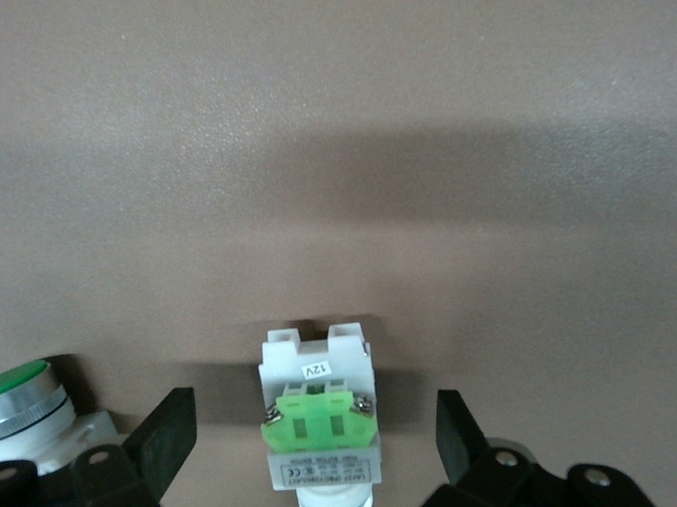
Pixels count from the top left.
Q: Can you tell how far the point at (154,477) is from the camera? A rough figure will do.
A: Relative to the camera, the point at (154,477) sits at a depth of 12 centimeters.
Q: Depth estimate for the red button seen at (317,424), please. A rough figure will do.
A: From the viewpoint of this photo, the red button seen at (317,424) is 13 centimeters away.
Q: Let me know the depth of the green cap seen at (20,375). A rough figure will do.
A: The z-distance from the camera to the green cap seen at (20,375) is 15 centimeters.
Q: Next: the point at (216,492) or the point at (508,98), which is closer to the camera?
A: Weighing the point at (216,492) against the point at (508,98) for camera distance, the nearer is the point at (508,98).
